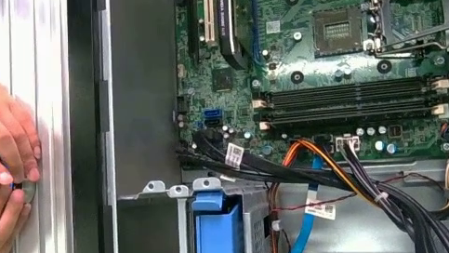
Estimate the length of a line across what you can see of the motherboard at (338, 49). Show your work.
True size ~ 24.6 cm
Edges: (177, 49), (448, 49)
Size in the image = 448 - 177 = 271 px
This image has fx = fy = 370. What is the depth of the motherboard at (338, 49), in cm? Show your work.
Depth = focal length * true size / size in the image = 370 * 24.6 / 271 = 33.6 cm
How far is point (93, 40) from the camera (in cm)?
22.3
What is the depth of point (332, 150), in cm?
31.8
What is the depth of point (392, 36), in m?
0.312
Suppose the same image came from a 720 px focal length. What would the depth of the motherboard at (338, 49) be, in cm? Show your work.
Depth = focal length * true size / size in the image = 720 * 24.6 / 271 = 65.4 cm
